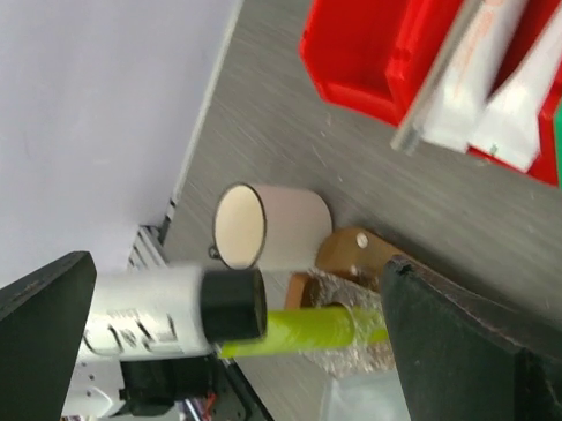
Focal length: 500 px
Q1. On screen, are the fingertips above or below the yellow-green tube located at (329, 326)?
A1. Above.

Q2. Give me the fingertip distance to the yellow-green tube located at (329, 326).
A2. 24.0 centimetres.

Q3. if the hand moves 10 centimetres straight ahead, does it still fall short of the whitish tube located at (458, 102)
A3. Yes.

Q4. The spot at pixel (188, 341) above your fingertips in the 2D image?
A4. No.

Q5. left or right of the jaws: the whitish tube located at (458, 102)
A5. Right.

